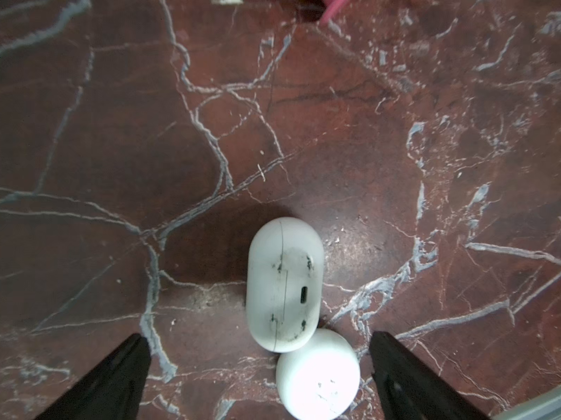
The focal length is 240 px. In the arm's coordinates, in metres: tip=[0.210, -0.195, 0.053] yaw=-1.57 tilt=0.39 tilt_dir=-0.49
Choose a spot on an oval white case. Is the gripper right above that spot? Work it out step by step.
Oval white case: at (282, 284)
Spot straight below the gripper: (250, 310)
Gap right in the picture ≈ 0.015 m
Gap up in the picture ≈ 0.014 m
Picture right, in the arm's axes = (cos(yaw), sin(yaw)) = (cos(-1.57), sin(-1.57)) = (0.001, -1.000)
Picture up, in the arm's axes = (-sin(yaw), cos(yaw)) = (1.000, 0.001)
Move = gap right × picture right + gap up × picture up = 0.015 × (0.001, -1.000) + 0.014 × (1.000, 0.001) = (0.014, -0.015) m
New position = tip + move = (0.210, -0.195) + (0.014, -0.015) = (0.224, -0.210) m
Length of the move = √(0.014² + (-0.015)²) = 0.021 m
Lined up (within 0.02 m)? 0.021 ≥ 0.02, so no
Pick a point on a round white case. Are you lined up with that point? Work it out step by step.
Round white case: at (318, 373)
Spot straight below the gripper: (250, 310)
Gap right in the picture ≈ 0.037 m
Gap up in the picture ≈ -0.038 m
Picture right, in the arm's axes = (cos(yaw), sin(yaw)) = (cos(-1.57), sin(-1.57)) = (0.001, -1.000)
Picture up, in the arm's axes = (-sin(yaw), cos(yaw)) = (1.000, 0.001)
Move = gap right × picture right + gap up × picture up = 0.037 × (0.001, -1.000) + (-0.038) × (1.000, 0.001) = (-0.038, -0.037) m
New position = tip + move = (0.210, -0.195) + (-0.038, -0.037) = (0.172, -0.232) m
Length of the move = √((-0.038)² + (-0.037)²) = 0.053 m
Lined up (within 0.02 m)? 0.053 ≥ 0.02, so no
